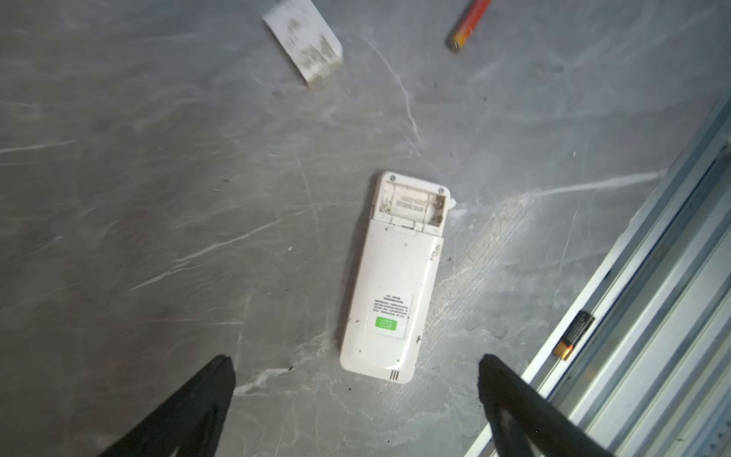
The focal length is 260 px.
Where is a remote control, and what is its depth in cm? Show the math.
Position in the image: (395, 277)
Opposite edges: (358, 269), (433, 285)
Apparent span = √((433 − 358)² + (285 − 269)²) = 77 px
Physical span ≈ 5.5 cm
Distance from the camera = focal length × physical span / apparent span = 260 × 5.5 / 77 = 18.6 cm
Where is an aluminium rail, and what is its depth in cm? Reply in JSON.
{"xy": [651, 296], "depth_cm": 20.2}
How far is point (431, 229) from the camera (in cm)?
18.8
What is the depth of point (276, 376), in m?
0.199
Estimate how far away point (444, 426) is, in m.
0.201
